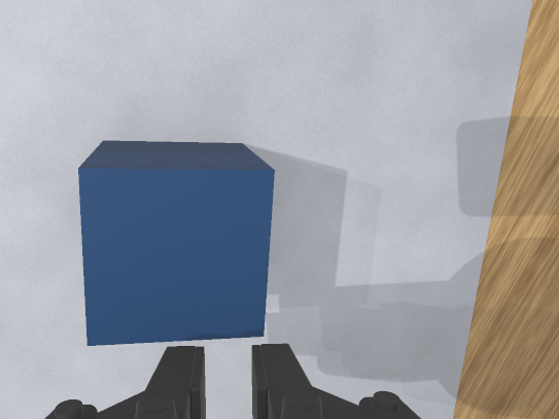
What distance separates the block @ (x=174, y=241) from the camera in m? Answer: 0.11 metres.
Find the distance between the surface at (x=457, y=152) and the block @ (x=174, y=241). Measure in m. Answer: 0.12 metres.
Along the viewing direction, how far away is the surface at (x=348, y=147) in m? Answer: 0.16 metres.
How far back from the lens is the surface at (x=457, y=152) in m? Answer: 0.17 metres.
Distance from camera to the surface at (x=49, y=348): does it exceed 0.2 metres? Write 1 for yes and 0 for no. Answer: 0
